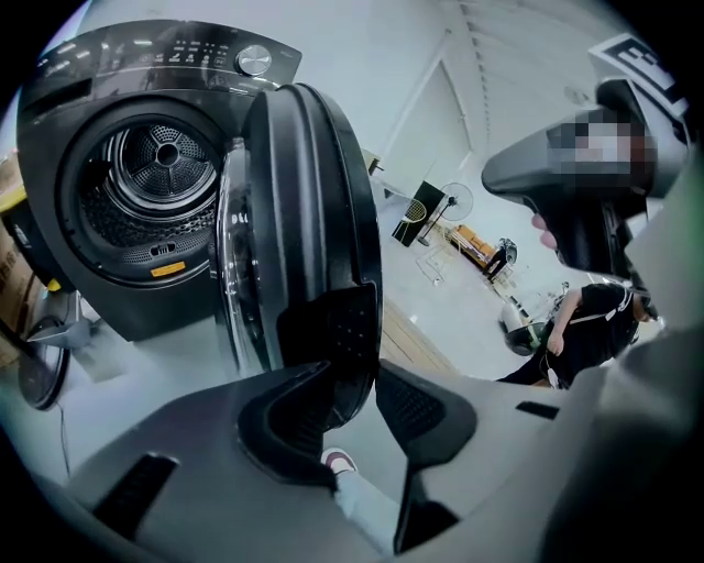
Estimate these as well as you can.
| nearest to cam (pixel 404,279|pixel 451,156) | pixel 404,279 |
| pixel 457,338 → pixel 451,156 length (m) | 3.67 |
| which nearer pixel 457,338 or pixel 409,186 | pixel 457,338 |
